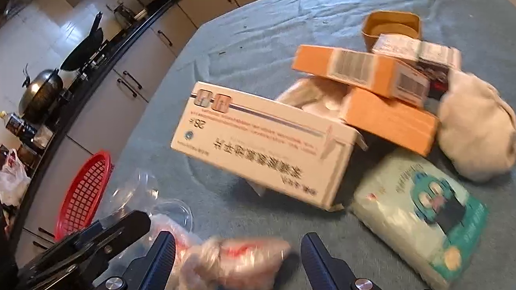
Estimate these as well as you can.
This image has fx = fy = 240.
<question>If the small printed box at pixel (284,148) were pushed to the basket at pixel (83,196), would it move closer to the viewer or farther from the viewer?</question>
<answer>farther</answer>
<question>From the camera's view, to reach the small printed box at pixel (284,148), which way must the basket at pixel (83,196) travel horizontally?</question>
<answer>right</answer>
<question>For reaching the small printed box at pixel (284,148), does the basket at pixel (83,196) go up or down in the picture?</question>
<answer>up</answer>
